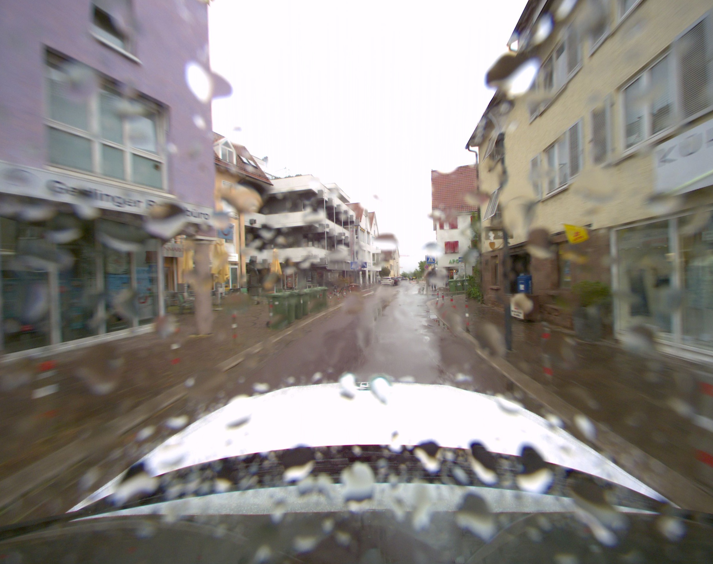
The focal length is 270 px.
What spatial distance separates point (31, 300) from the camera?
5.69 m

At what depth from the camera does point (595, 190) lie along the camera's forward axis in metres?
5.99

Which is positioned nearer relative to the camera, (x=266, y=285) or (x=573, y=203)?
(x=573, y=203)

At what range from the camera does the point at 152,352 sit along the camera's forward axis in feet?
19.1

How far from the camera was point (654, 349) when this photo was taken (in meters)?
4.83

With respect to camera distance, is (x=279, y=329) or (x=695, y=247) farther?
(x=279, y=329)

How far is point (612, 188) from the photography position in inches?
217

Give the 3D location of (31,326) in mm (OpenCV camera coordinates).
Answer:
(-6523, 880, 5640)

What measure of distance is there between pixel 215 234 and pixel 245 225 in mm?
19898

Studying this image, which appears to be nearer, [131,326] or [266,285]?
[131,326]

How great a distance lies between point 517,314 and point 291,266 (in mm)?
23856

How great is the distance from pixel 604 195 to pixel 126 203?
10.3 meters

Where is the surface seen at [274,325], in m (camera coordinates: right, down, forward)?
(-2.58, 1.34, 8.64)

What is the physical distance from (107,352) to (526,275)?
11598 mm

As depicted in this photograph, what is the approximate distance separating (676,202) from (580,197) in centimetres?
239

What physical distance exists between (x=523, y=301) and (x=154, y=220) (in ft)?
33.6

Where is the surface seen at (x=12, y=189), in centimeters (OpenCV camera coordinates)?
(-562, -149, 457)

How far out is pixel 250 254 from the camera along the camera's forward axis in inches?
1045

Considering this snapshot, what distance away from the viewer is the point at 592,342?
5.57 meters

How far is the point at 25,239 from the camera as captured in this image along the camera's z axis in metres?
5.22

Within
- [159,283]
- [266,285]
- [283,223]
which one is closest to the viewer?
[159,283]

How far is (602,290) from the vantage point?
218 inches

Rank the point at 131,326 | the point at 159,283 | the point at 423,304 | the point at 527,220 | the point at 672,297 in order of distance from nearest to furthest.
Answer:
1. the point at 672,297
2. the point at 131,326
3. the point at 159,283
4. the point at 527,220
5. the point at 423,304
